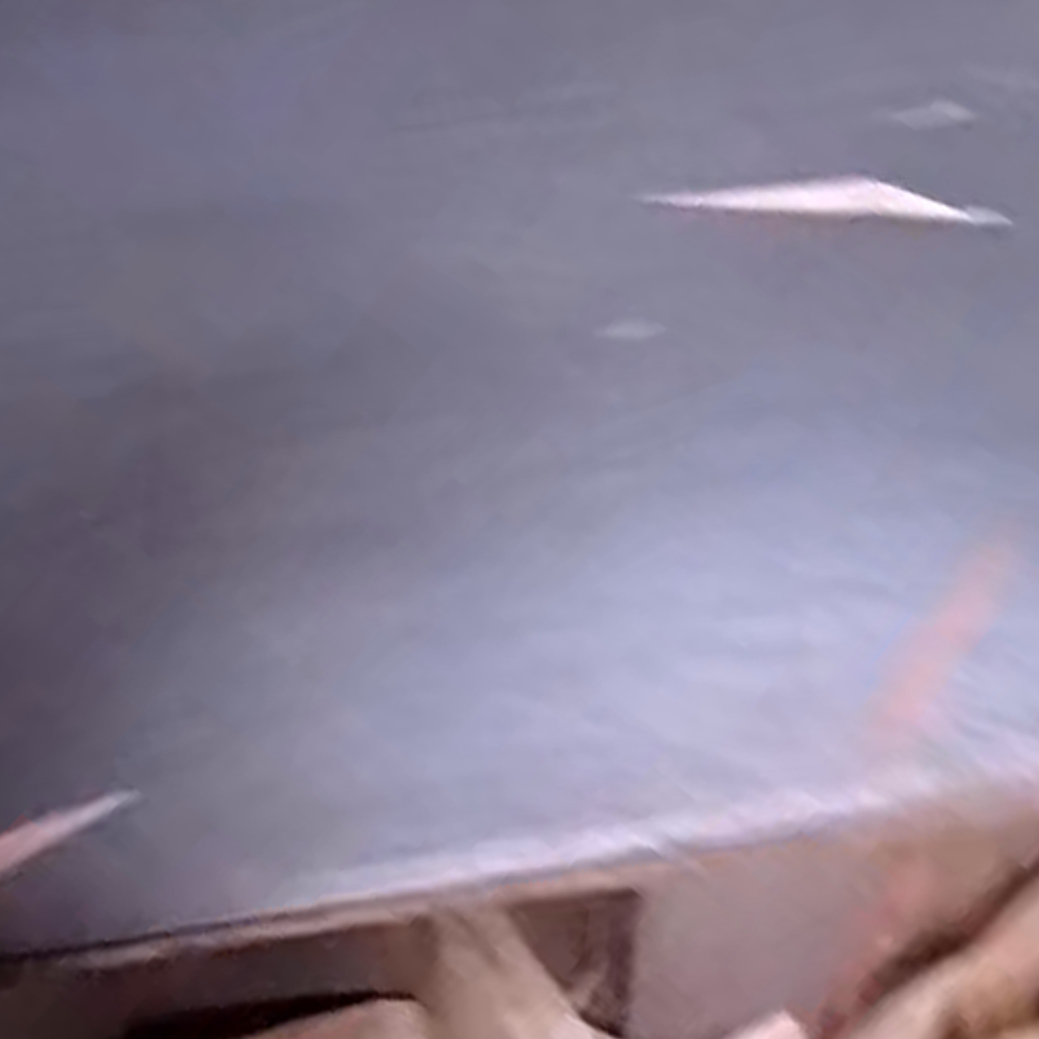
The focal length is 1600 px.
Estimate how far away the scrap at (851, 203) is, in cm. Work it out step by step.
Endpoints: (647, 199), (1005, 215)
True size ≈ 22.0 cm
Size in the image = √((1005 - 647)² + (215 - 199)²) = 358 px
Distance from the camera = focal length · true size / size in the image = 1600 · 22.0 / 358 = 98.3 cm
